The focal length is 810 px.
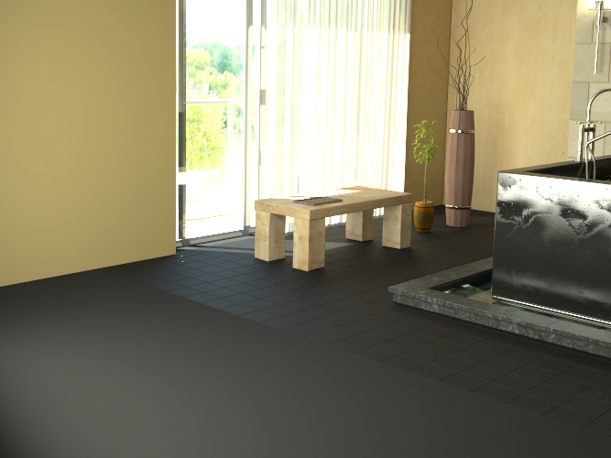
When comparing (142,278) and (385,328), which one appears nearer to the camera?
(385,328)

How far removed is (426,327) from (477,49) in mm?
4100

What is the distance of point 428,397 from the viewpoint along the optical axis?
3294 mm

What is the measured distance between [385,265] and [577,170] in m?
1.36

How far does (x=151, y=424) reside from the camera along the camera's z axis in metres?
2.98

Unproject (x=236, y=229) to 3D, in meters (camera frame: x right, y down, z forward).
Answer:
(-0.53, 0.00, 6.25)

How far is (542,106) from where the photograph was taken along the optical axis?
23.4ft

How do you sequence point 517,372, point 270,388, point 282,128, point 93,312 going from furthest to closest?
point 282,128
point 93,312
point 517,372
point 270,388

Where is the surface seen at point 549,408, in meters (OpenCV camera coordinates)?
(0.94, 0.69, 3.21)

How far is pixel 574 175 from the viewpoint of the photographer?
4.98m

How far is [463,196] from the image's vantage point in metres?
6.80

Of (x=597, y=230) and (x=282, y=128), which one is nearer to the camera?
(x=597, y=230)

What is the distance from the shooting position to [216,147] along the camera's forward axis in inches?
235

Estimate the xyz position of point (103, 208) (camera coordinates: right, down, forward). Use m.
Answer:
(-1.28, -0.13, 5.15)

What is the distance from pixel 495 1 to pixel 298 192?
8.83 feet

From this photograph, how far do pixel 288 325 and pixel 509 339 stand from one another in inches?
43.0

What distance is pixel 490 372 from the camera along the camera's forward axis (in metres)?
3.57

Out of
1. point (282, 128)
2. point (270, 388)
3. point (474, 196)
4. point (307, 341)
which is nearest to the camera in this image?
point (270, 388)

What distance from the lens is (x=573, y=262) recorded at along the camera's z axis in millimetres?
4252

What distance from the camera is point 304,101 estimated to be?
6.29m

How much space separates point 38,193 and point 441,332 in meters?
2.47

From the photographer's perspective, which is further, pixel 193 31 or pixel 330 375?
pixel 193 31

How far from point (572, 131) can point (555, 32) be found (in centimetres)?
95
